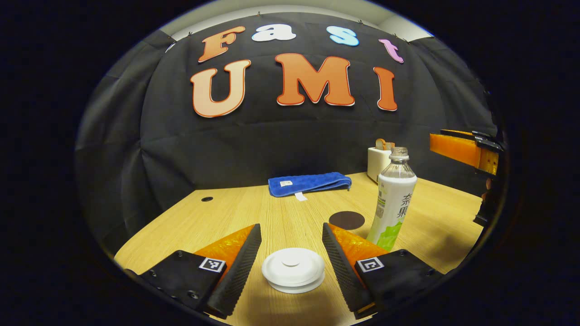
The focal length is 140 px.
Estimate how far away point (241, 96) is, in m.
0.520
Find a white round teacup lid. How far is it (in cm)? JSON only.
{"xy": [293, 269], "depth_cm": 13.6}
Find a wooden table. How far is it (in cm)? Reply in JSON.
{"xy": [226, 217], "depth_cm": 39.5}
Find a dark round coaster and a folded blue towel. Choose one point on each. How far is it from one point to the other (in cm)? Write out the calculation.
Dark round coaster: pixel (346, 220), depth ≈ 34.0 cm
Folded blue towel: pixel (309, 183), depth ≈ 60.3 cm
Difference in the image plane ≈ 10.7 cm
Depth difference = 60.3 − 34.0 = 26.3 cm
Distance = √(difference in the image plane² + depth difference²) = √(10.7² + 26.3²) = 28.4 cm
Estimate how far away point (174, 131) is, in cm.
50.5
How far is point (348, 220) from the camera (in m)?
0.338
